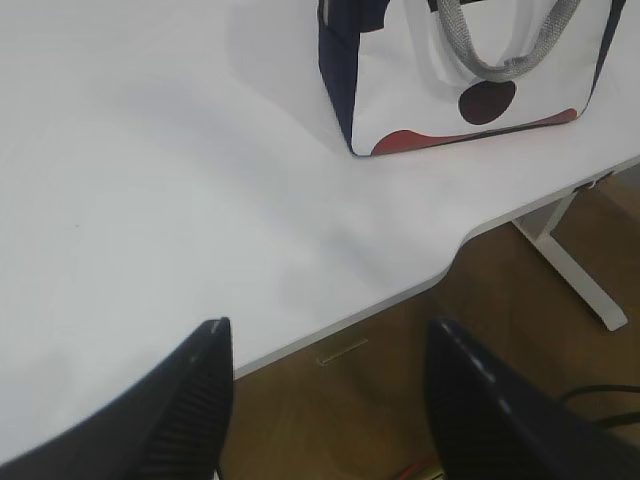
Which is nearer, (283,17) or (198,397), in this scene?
(198,397)

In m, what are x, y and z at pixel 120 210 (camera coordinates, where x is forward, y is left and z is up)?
(0.426, 0.172, 0.012)

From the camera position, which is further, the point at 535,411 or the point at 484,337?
the point at 484,337

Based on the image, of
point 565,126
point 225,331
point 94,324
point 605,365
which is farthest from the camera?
point 605,365

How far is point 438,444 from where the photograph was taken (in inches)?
4.28

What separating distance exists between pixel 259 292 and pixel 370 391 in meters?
0.814

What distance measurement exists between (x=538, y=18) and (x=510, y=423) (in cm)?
42.3

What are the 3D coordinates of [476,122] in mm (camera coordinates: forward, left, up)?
(451, -143, 93)

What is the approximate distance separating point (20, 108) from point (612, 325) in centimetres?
130.0

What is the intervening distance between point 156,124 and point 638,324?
126.4 centimetres

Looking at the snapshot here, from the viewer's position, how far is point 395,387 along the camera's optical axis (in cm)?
111.5

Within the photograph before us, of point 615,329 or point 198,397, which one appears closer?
point 198,397

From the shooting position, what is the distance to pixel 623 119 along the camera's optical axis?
504mm

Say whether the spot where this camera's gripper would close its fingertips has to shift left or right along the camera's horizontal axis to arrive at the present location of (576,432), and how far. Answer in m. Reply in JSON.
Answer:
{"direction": "right", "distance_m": 0.035}

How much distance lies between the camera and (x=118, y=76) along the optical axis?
542 millimetres

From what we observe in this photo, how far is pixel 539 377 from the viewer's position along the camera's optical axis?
45.33 inches

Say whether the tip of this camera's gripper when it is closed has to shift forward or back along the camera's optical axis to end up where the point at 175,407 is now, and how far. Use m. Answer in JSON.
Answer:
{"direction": "back", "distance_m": 0.041}

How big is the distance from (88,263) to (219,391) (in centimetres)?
32.9

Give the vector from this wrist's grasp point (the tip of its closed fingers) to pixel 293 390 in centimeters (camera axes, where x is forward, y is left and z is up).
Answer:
(98.5, 6.2, -34.1)

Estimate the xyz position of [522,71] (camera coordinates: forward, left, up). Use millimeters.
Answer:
(394, -161, 121)

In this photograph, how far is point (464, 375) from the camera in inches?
3.61

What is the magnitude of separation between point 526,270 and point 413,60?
3.569ft

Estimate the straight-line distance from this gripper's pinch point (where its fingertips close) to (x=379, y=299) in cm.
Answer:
26.1

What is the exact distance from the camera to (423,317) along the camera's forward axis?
123.5cm

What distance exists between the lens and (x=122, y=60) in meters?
0.560

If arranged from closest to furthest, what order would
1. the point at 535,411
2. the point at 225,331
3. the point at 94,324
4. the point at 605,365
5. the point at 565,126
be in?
the point at 535,411, the point at 225,331, the point at 94,324, the point at 565,126, the point at 605,365

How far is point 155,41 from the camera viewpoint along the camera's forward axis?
584 mm
